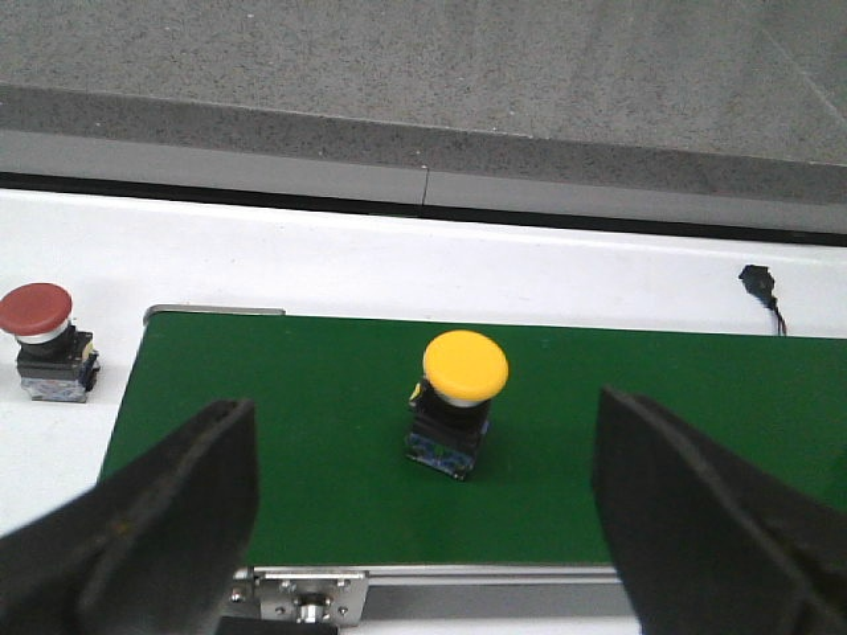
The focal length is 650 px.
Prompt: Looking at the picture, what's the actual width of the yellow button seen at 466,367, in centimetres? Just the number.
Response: 3.8

